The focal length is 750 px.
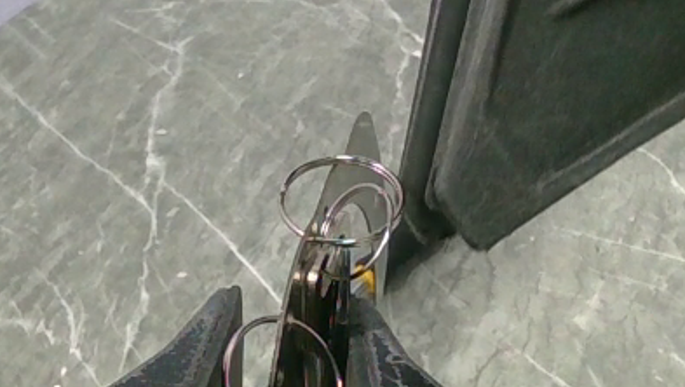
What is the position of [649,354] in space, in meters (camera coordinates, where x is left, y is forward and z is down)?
(-0.148, 0.362, 0.078)

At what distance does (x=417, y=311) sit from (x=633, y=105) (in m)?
0.29

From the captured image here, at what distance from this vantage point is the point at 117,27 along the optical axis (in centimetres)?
65.6

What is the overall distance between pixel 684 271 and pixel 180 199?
0.992ft

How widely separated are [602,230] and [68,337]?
12.09 inches

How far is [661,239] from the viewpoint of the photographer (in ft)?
1.34

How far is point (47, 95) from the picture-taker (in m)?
0.60

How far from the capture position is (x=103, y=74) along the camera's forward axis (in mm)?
607

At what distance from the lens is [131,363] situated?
1.329 ft

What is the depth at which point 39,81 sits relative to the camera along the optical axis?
61.7 cm

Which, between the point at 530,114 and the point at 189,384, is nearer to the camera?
the point at 189,384

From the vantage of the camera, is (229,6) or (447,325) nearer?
(447,325)

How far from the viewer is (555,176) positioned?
115 mm

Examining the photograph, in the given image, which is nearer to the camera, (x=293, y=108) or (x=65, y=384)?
(x=65, y=384)

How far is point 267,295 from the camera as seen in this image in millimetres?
424

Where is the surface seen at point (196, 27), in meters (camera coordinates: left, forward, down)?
(0.123, 0.635, -0.139)

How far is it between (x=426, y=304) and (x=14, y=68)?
43.2cm

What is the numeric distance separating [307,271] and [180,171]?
39.4cm

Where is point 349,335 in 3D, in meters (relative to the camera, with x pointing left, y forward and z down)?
(-0.001, 0.122, 0.023)

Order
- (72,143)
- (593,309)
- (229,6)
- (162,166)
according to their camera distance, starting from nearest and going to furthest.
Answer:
(593,309)
(162,166)
(72,143)
(229,6)

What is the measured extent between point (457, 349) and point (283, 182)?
0.550 feet

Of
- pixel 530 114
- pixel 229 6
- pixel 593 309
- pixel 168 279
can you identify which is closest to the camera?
pixel 530 114

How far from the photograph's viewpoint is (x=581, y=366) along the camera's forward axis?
36.3 centimetres
